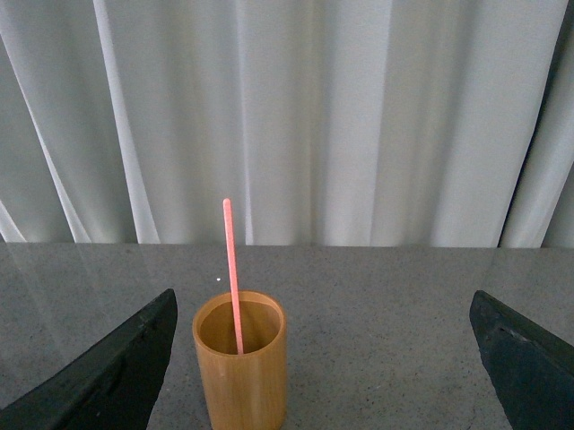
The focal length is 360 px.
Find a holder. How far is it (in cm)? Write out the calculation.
Location: (240, 381)
Opposite edges: (198, 360), (285, 359)
Size in the image = sqrt((285 - 198)^2 + (360 - 359)^2) = 87 px
Actual size: about 7.5 cm
Distance = focal length * actual size / size in the image = 360 * 7.5 / 87 = 31.0 cm
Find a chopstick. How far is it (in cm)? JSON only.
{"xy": [231, 270], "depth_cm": 33.4}
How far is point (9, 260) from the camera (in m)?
0.623
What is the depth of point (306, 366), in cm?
42.1
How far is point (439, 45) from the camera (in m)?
0.488
